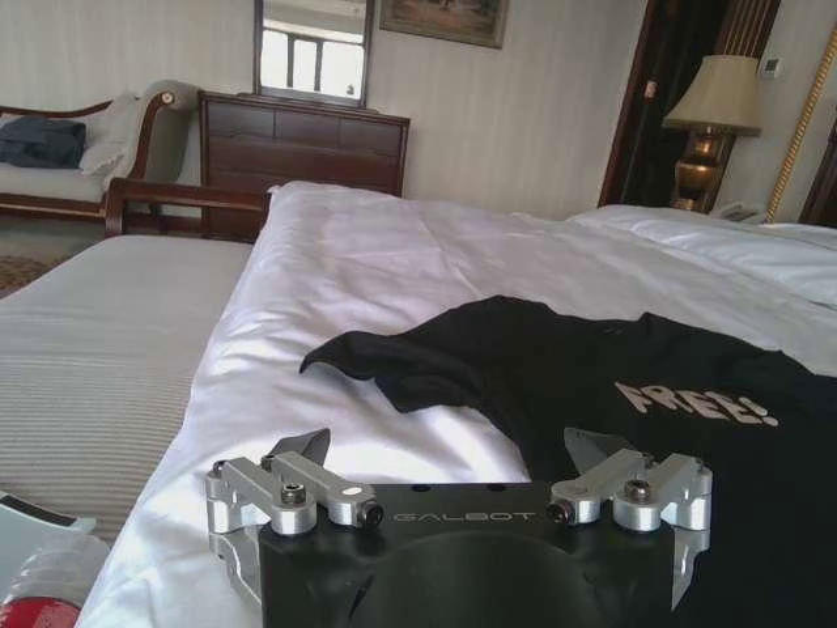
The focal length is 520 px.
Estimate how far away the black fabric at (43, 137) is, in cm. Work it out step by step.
Real span ≈ 26.6 cm
Edge pixels: (43, 118), (43, 168)
Span in the image = 168 − 118 = 50 px
Depth = focal length × real span / span in the image = 520 × 26.6 / 50 = 276.6 cm
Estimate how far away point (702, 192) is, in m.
2.547
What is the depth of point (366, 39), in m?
3.175
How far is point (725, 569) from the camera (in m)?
0.308
